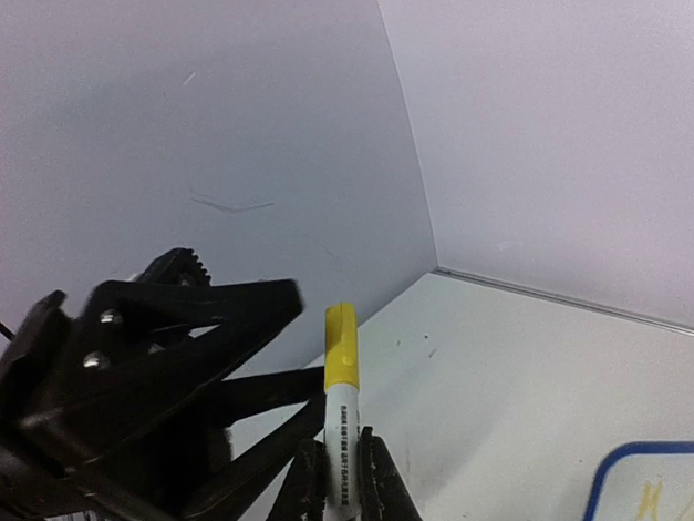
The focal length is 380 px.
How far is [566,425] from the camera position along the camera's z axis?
35.6cm

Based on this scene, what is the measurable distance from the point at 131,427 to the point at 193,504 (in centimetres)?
4.6

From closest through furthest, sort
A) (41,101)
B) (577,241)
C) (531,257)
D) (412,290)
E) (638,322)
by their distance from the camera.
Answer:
(41,101) < (638,322) < (577,241) < (531,257) < (412,290)

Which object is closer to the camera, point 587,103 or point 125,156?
point 125,156

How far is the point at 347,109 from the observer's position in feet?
1.95

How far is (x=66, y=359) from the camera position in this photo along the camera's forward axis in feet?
0.27

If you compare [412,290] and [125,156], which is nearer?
[125,156]

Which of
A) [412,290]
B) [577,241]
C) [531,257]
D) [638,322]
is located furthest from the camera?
[412,290]

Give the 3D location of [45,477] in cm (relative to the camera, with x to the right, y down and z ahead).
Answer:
(-9.5, 6.9, 8.0)

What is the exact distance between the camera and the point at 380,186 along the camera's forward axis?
666 mm

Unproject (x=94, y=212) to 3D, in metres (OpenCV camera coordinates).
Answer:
(-0.297, -0.057, 0.380)

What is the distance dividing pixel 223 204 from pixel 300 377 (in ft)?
1.29

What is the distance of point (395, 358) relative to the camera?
1.825 feet

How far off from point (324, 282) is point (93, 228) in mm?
362

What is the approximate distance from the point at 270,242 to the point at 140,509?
466mm

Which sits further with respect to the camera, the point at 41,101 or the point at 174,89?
the point at 174,89

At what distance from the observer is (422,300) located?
67.2cm

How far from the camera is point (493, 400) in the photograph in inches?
16.83

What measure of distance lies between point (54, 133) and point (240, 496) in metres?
0.43

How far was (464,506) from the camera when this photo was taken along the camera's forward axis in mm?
314

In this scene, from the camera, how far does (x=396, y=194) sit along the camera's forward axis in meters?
0.70

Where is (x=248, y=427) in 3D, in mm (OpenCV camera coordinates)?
(-137, 233, 486)

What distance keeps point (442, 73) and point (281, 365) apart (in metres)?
0.55
